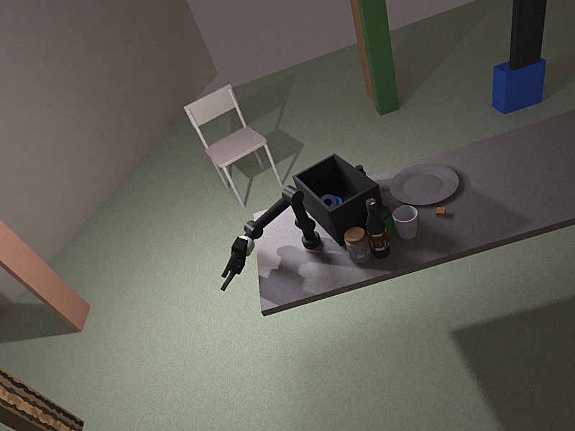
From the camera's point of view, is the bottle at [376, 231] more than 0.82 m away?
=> Yes.
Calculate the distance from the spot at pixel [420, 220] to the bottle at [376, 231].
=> 0.25 m or so.
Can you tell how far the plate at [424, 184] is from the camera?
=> The depth is 1.50 m.
